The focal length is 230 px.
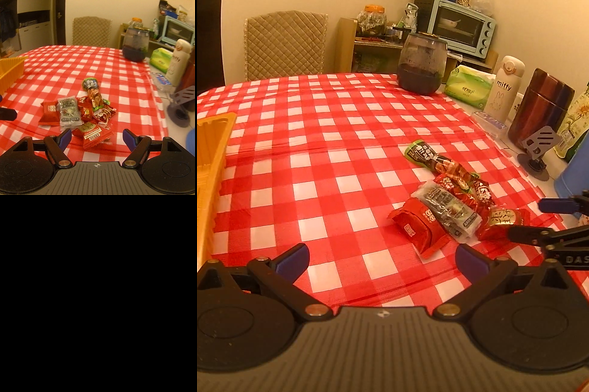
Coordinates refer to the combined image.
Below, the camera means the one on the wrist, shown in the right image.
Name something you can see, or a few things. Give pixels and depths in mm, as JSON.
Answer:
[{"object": "chair", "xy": [285, 45], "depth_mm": 843}, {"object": "phone stand", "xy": [538, 151], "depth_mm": 375}, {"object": "dark jar", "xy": [422, 68], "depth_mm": 502}, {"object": "tissue pack", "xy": [469, 86], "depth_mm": 575}, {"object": "brown flask", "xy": [539, 109], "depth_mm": 397}, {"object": "white Miffy bottle", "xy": [505, 85], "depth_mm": 455}]

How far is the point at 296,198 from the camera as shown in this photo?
246 mm

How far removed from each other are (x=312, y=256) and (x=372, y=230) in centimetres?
7.0

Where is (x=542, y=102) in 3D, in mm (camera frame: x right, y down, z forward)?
(334, -203, 386)

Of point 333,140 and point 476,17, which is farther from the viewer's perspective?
point 476,17

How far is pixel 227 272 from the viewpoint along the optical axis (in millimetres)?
69

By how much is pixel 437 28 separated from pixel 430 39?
2.488 ft

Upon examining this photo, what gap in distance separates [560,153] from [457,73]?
38.5 centimetres

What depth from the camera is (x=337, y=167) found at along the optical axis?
0.296 metres

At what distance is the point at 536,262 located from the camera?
0.804ft

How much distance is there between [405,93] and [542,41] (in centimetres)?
95.5

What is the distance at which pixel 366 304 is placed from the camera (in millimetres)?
182

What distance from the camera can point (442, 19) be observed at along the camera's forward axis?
94.4cm

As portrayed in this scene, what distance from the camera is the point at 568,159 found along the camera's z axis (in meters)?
0.495

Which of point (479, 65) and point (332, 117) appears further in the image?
point (479, 65)

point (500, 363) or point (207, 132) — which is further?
point (207, 132)

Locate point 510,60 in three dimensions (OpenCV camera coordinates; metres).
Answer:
(0.289, -0.321, 0.414)

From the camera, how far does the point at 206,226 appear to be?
129mm
